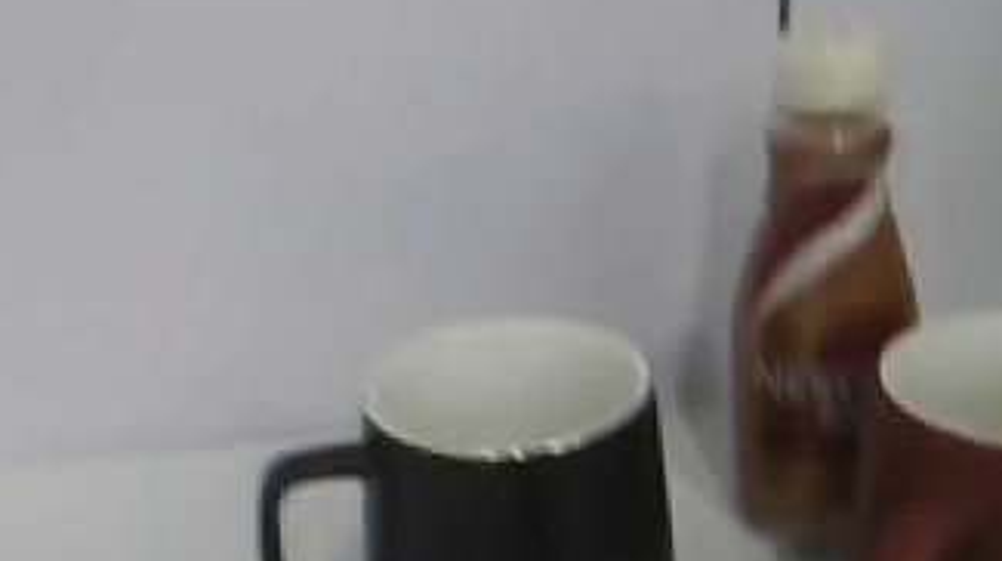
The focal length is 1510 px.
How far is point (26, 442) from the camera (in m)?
0.575
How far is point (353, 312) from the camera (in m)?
0.560
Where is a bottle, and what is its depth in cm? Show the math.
Position in the image: (824, 291)
Edges: (788, 538), (873, 34)
Span in the image = √((873 − 788)² + (538 − 34)²) = 511 px
True span ≈ 15.7 cm
Distance = focal length × true span ÷ span in the image = 1510 × 15.7 ÷ 511 = 46.4 cm
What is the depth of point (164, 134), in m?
0.528
